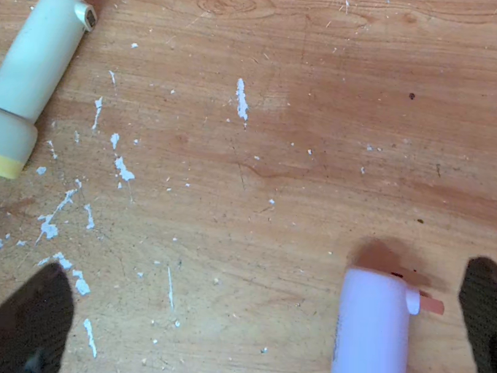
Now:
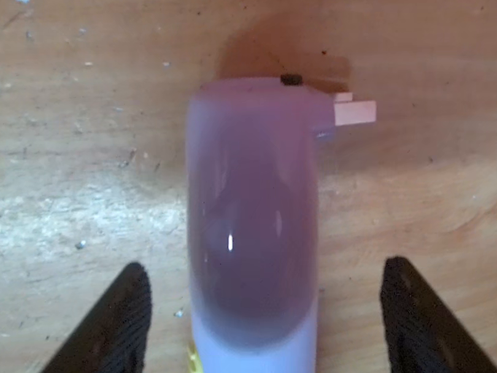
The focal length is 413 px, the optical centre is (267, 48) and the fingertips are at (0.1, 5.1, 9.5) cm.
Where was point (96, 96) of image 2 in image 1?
[292, 260]
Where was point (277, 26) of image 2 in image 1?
[389, 247]
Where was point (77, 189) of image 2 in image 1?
[270, 312]
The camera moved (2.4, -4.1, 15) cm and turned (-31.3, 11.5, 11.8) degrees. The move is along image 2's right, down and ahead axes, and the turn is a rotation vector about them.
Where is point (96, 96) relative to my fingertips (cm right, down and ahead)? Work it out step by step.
In image 1: (292, 260)
Lens distortion: small
Without the rotation = (292, 260) rotated by (31.3, -11.5, -11.8) degrees = (225, 19)
Parallax in x = 225 − 96 = 129 px
Pixels from centre = 225 − 267 = -42 px
Depth = (focal length × move right − pixels from centre × move ahead) ÷ parallax = (413 × 2.4 − (-42) × 15) ÷ 129 = (991.2 − (-630)) ÷ 129 = 1621.2 ÷ 129 = 12.6 cm
Right of the camera = (x − centre x) × depth ÷ focal length = (96 − 267) × 12.6 ÷ 413 = -5.2 cm
Down from the camera = (y − centre y) × depth ÷ focal length = (96 − 48) × 12.6 ÷ 413 = 1.5 cm
From the fingertips = (right, down, depth) − fingertips = (-5.2, 1.5, 12.6) − (0.1, 5.1, 9.5) = (-5.3, -3.6, 3.1) cm
Would the fingertips close on that exact spot? no
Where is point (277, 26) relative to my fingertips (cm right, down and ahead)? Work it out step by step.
In image 1: (389, 247)
Lens distortion: small, but non-square pixels can throw off triangulation
Estimated depth ≈ 13.3 cm
Right of the camera = (x − centre x) × depth ÷ focal length = (277 − 267) × 13.3 ÷ 413 = 0.3 cm
Down from the camera = (y − centre y) × depth ÷ focal length = (26 − 48) × 13.3 ÷ 413 = -0.7 cm
From the fingertips = (right, down, depth) − fingertips = (0.3, -0.7, 13.3) − (0.1, 5.1, 9.5) = (0.2, -5.8, 3.8) cm
Would the fingertips close on that exact spot? no
